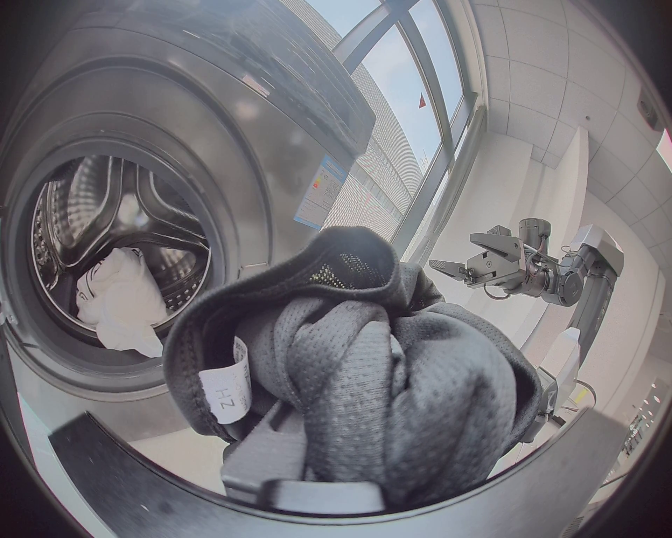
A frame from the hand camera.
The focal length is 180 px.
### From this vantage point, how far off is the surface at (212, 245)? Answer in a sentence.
Along the camera's viewing axis, the surface at (212, 245) is 20.6 cm out.

